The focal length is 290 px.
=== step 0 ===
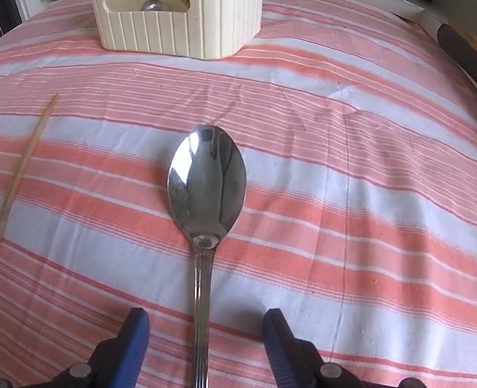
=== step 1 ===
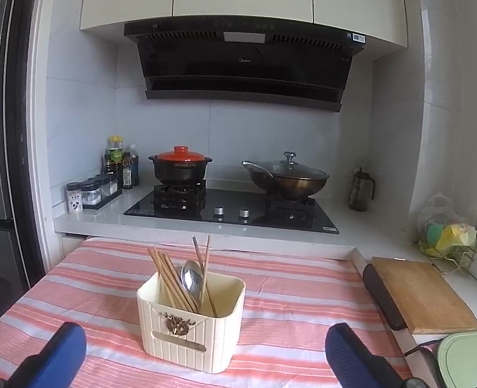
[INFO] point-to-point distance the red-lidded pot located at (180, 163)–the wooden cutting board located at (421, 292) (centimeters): 89.2
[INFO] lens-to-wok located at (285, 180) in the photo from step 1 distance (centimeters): 100.8
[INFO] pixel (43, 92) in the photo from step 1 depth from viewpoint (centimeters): 75.9
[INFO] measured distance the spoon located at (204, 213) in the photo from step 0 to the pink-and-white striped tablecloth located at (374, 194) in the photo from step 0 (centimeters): 10.7
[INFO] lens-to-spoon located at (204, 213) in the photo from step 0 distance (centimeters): 14.3
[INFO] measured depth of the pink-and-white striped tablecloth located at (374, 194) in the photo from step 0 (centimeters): 17.0
